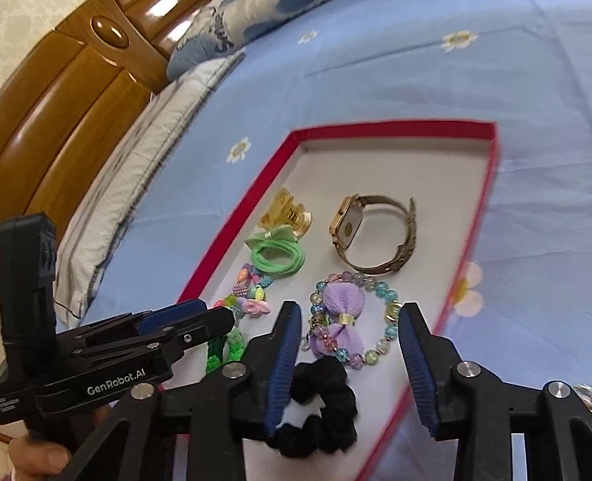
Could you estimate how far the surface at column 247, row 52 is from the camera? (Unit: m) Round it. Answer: It's 0.72 meters away.
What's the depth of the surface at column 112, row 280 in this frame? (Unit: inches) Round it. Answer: Maybe 19 inches.
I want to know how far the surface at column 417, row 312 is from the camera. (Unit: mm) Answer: 106 millimeters from the camera.
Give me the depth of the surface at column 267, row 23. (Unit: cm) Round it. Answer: It's about 70 centimeters away.
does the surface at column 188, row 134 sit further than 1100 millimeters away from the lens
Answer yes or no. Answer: no
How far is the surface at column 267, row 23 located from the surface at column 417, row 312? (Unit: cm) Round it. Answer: Close to 86 centimeters.
